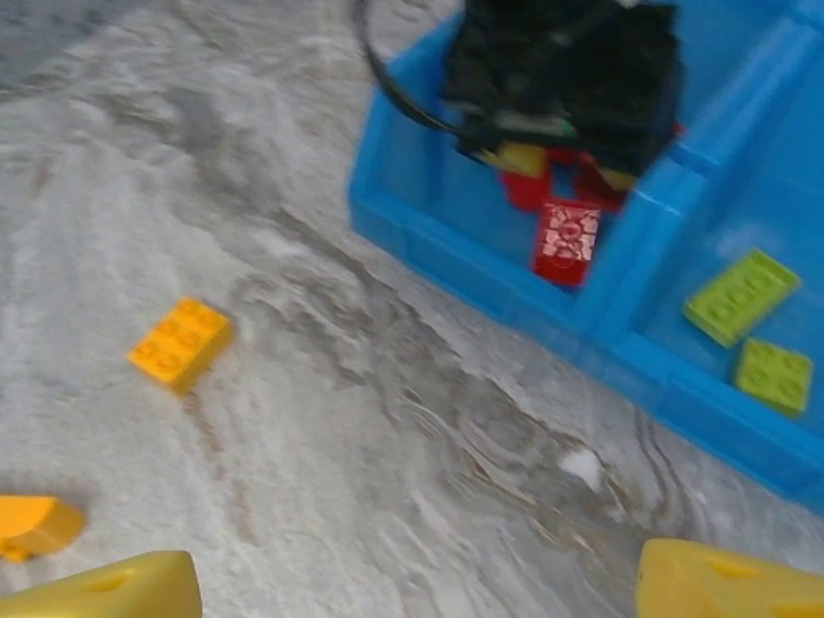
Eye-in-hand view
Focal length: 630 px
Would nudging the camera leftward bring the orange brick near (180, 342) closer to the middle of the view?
yes

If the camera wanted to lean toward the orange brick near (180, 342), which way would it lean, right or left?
left

